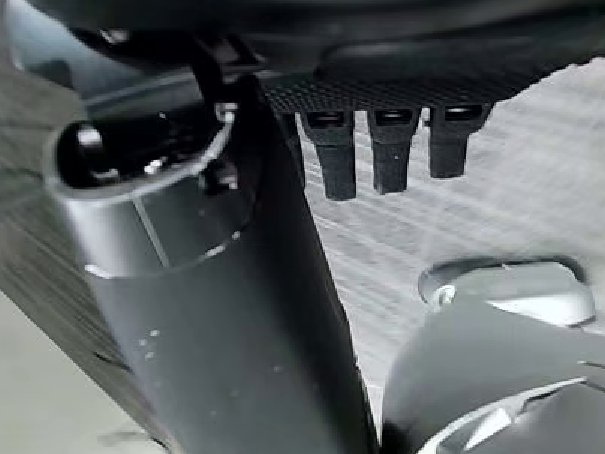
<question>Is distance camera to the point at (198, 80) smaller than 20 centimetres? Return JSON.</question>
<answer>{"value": true}</answer>
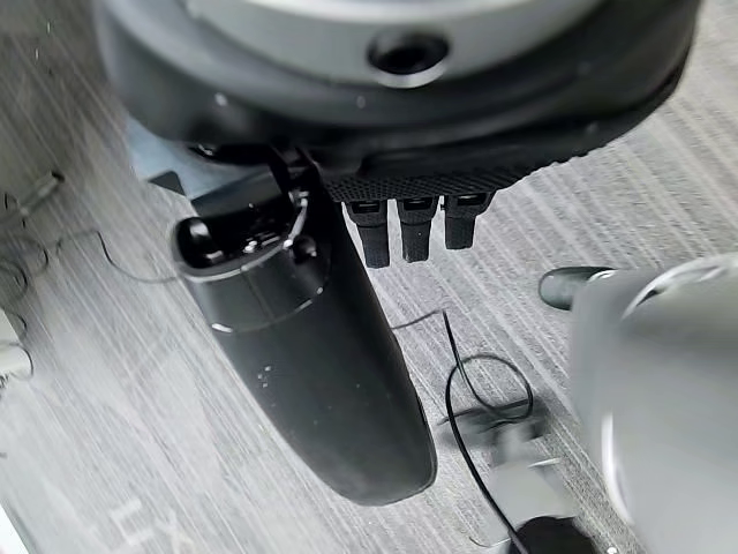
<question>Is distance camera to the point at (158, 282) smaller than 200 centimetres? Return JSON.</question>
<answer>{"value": true}</answer>
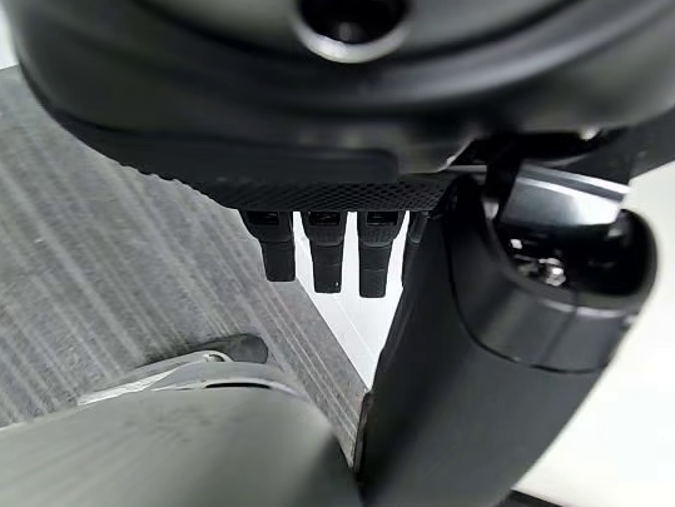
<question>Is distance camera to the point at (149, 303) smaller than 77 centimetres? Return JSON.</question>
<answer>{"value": true}</answer>
